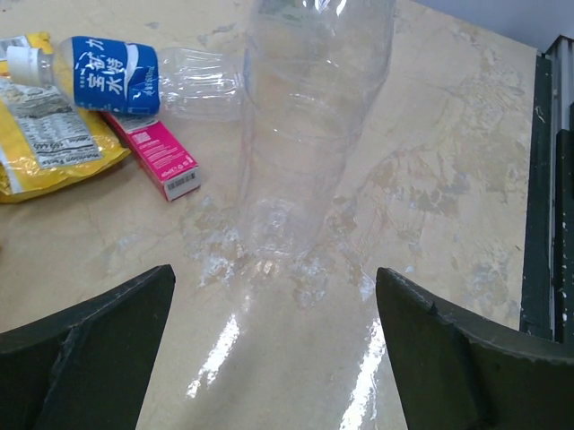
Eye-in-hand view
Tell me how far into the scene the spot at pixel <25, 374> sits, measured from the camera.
6.9 centimeters
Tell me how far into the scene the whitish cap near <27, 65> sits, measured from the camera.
28.3 centimeters
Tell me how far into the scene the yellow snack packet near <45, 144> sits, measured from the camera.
29.7 centimeters
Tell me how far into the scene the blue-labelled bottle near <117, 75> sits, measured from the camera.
29.9 centimeters
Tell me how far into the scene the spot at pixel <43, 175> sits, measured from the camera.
28.6 centimeters
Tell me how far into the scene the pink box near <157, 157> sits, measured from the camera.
31.1 centimeters
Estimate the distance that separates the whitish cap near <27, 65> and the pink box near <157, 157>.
12.3 centimeters
